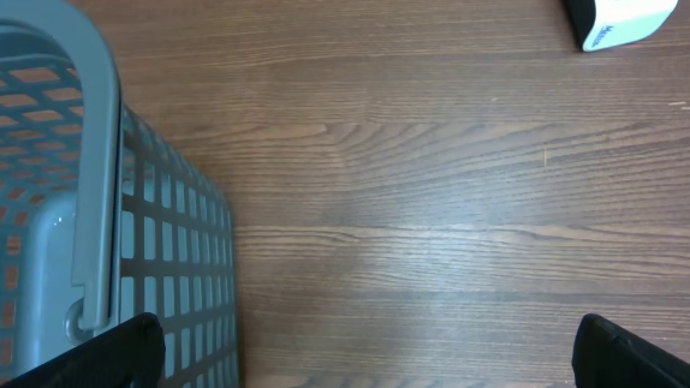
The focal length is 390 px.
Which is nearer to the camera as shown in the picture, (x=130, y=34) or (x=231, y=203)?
(x=231, y=203)

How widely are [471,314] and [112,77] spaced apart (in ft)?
1.24

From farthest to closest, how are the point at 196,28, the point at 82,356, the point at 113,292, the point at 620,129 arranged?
1. the point at 196,28
2. the point at 620,129
3. the point at 113,292
4. the point at 82,356

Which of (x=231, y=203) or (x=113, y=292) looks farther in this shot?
(x=231, y=203)

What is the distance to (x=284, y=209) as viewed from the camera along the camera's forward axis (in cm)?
45.6

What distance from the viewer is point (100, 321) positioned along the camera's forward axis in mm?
161

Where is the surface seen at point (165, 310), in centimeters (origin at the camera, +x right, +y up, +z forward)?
(-11.4, -7.4, 25.1)

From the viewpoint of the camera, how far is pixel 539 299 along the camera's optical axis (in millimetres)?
406

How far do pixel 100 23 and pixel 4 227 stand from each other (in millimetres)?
293

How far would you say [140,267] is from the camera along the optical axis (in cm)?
22.6

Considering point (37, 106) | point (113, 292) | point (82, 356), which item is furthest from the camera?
point (37, 106)

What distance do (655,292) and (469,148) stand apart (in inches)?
9.78

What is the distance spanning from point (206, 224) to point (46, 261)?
9.57 inches

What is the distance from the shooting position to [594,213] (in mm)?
417

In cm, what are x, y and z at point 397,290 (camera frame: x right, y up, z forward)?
(5.8, -10.5, 42.4)

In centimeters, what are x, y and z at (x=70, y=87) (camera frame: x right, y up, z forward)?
(-18.2, 7.1, 26.5)

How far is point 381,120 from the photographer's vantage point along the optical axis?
0.47 meters

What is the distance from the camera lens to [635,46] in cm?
44.9

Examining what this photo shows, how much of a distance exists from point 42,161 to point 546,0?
0.58m

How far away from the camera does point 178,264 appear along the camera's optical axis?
27.9 cm

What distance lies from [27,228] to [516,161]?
21.43 inches

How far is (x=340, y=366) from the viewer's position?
415 mm

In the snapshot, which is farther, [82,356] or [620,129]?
[620,129]
